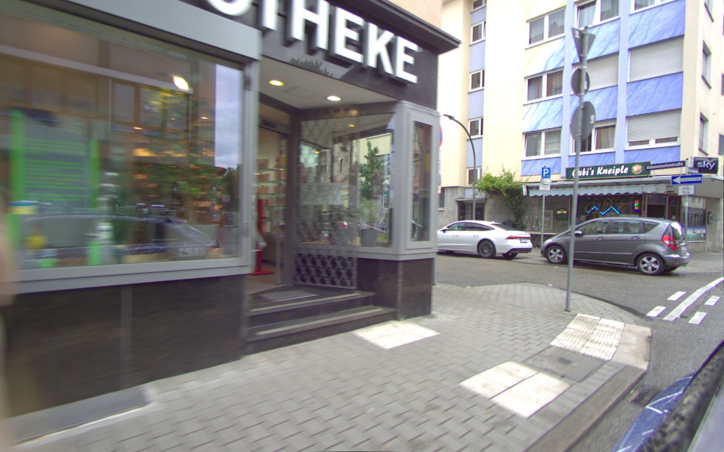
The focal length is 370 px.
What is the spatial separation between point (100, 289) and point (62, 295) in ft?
0.71

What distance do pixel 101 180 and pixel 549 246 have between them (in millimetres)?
12890

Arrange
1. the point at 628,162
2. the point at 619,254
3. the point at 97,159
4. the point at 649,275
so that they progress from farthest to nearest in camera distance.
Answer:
the point at 628,162
the point at 619,254
the point at 649,275
the point at 97,159

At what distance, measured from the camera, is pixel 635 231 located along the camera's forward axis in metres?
10.7

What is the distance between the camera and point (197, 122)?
11.9 feet

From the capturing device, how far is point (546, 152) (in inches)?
726

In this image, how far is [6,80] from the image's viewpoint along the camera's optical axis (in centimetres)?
290

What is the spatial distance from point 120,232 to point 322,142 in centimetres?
305

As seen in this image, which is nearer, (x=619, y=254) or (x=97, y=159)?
(x=97, y=159)

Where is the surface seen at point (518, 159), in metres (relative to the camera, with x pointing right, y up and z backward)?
(8.31, 3.10, -19.30)

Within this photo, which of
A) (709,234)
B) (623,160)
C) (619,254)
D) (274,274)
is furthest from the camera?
(709,234)

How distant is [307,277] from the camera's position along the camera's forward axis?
17.2 feet

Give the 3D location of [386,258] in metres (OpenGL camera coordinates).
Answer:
(0.38, -0.46, -4.90)

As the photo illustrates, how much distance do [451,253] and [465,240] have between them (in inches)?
57.6

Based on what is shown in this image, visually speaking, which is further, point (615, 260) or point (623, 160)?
point (623, 160)

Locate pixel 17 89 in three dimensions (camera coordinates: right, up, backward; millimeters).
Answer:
(-2639, 992, -2912)

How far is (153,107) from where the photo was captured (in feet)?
10.2

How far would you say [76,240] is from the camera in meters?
3.05

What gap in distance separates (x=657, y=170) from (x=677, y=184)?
96 cm

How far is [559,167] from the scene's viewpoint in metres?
17.8

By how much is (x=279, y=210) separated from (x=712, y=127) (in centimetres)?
1979

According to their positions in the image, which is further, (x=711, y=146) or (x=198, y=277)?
(x=711, y=146)

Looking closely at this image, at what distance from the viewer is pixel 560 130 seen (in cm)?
1826
